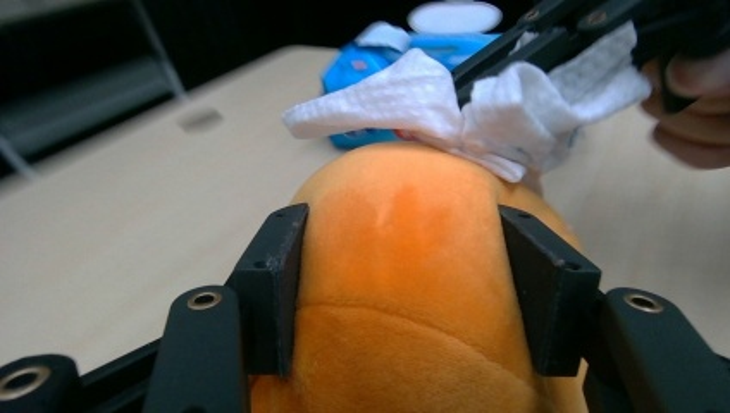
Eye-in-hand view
Depth estimate for the spot at <601, 362>, please. (in mm) No need to be exact.
=> 67
Please tell me the depth of the spot at <405, 74> as seen from the camera. (in mm) No need to be exact.
=> 113
Using depth, how far is the spot at <601, 362> from the spot at <529, 128>? (in mm) No need to be exact.
=> 62
Is it the case that the spot at <691, 124> is closer to the camera than the spot at <295, 54>? True or false?
=> True
In this picture, how far from the camera is the spot at <124, 327>? (in mm) No need to be exact.
=> 225
